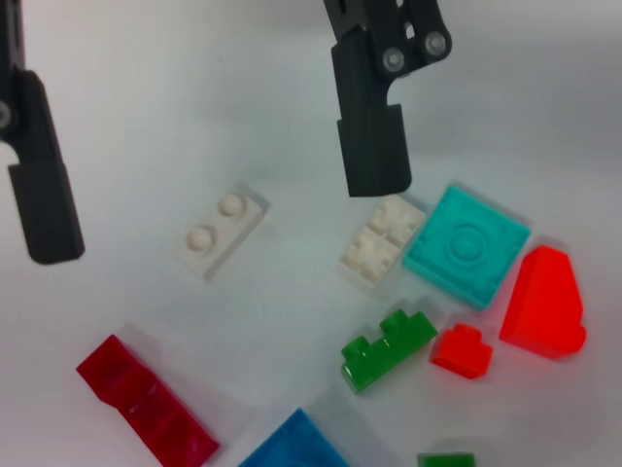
Quick one: the point at (594, 30) or the point at (242, 307), which is farther out from the camera? -> the point at (594, 30)
From the camera's point of view, is the point at (482, 68) or the point at (343, 402) farther away? -> the point at (482, 68)
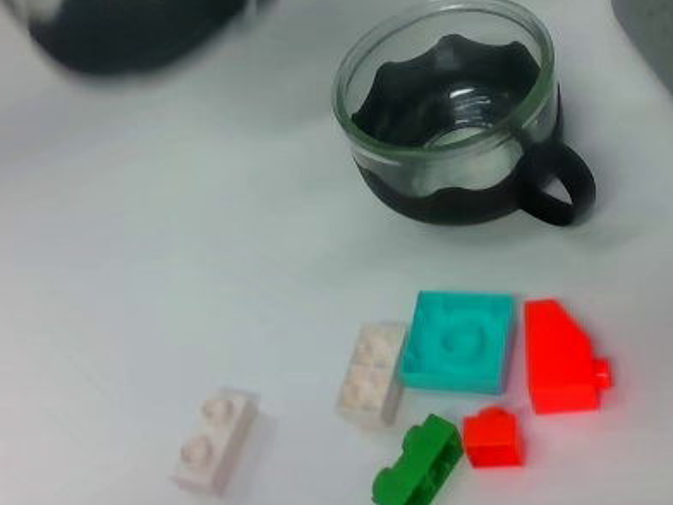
Quick one: the point at (656, 497) or the point at (249, 164), which is farther out from the camera? -> the point at (249, 164)
From the camera's point of view, is the point at (256, 492) or the point at (67, 127) farther away? -> the point at (67, 127)
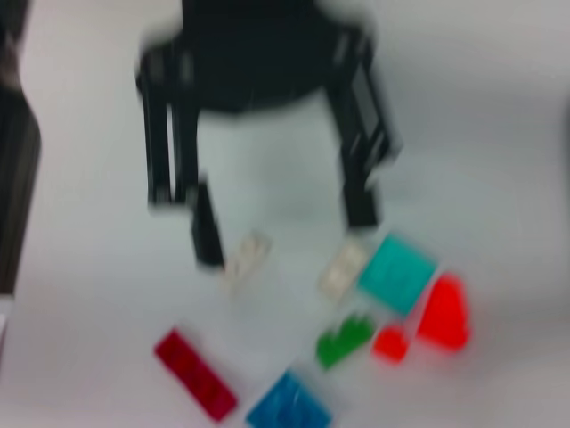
Quick one: the point at (17, 19) or the point at (367, 396), which is farther out from the camera? -> the point at (17, 19)
From the camera's point of view, is the point at (429, 318) or the point at (29, 107) farther away? -> the point at (29, 107)
